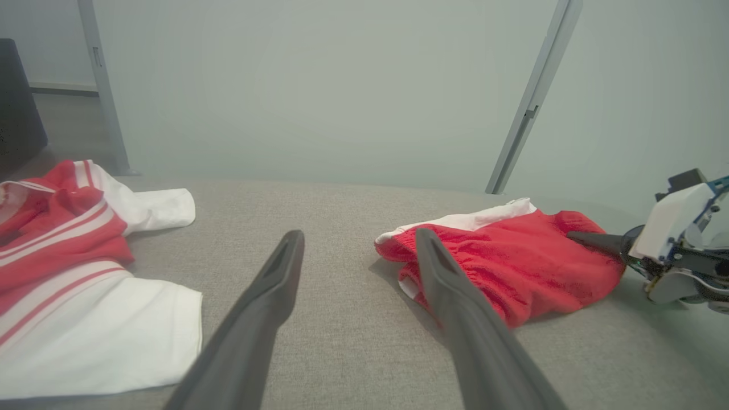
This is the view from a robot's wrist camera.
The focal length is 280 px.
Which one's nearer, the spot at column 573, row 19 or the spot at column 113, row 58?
the spot at column 113, row 58
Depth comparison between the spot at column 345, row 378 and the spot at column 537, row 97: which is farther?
the spot at column 537, row 97
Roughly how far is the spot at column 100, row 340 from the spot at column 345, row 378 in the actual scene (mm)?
approx. 146 mm
